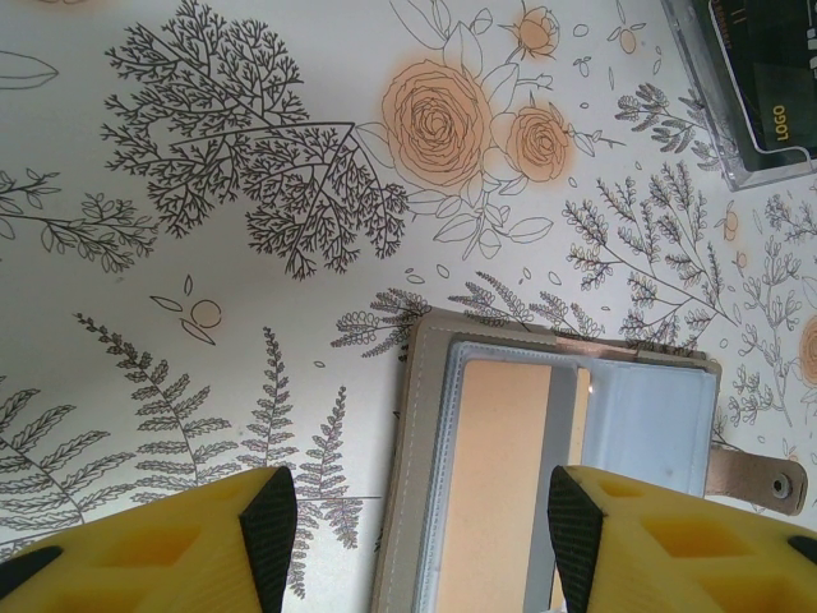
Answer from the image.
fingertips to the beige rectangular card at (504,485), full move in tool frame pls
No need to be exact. Right 3 centimetres, down 5 centimetres, forward 5 centimetres
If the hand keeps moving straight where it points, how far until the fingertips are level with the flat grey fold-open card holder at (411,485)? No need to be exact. 4 centimetres
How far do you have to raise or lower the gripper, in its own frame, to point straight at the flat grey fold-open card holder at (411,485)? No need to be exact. Down 4 centimetres
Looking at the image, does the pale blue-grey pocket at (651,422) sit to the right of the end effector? Yes
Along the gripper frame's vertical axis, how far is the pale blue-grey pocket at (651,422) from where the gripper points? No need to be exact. Down 5 centimetres
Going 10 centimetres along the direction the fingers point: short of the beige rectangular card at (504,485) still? No
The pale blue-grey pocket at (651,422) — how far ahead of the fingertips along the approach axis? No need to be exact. 9 centimetres
